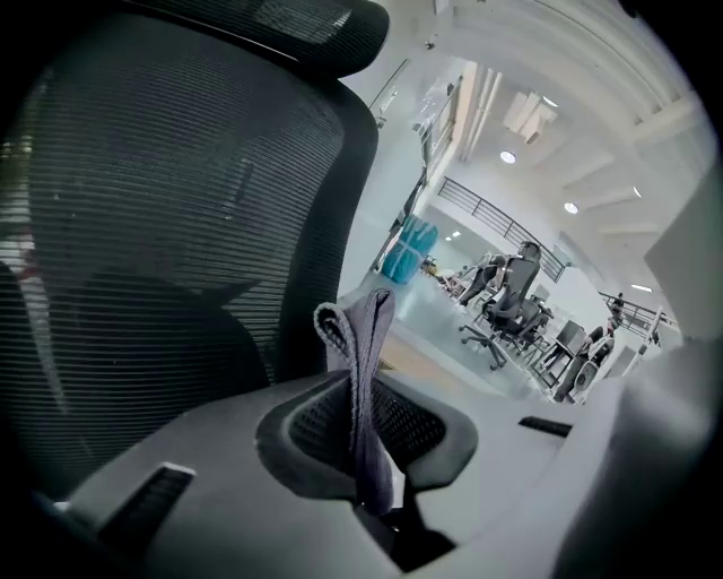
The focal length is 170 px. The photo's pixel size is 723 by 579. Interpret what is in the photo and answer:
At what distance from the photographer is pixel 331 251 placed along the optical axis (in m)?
0.186

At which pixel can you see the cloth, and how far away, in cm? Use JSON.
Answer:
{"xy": [359, 373], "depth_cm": 9.6}

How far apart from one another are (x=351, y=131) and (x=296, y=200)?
0.478 ft

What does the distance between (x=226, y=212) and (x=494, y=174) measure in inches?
322.12

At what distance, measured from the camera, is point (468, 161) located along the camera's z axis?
5.090 meters

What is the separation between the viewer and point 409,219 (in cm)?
222.2

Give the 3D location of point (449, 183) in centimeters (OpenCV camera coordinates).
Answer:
(351.0, -407.7, 574.4)

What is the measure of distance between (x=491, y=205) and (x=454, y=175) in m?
1.847

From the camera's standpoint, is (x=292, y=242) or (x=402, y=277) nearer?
(x=292, y=242)

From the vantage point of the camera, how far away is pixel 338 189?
0.192 metres

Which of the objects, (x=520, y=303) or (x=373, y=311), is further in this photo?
(x=520, y=303)

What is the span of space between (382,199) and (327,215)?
778 mm

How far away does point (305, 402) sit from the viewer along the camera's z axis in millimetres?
65

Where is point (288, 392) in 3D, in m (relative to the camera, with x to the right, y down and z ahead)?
(-0.033, 0.050, 0.070)

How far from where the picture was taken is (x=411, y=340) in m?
1.225

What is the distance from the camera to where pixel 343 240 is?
0.199 m

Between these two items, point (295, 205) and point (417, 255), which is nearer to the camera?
point (295, 205)

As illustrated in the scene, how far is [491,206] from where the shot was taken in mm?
5361
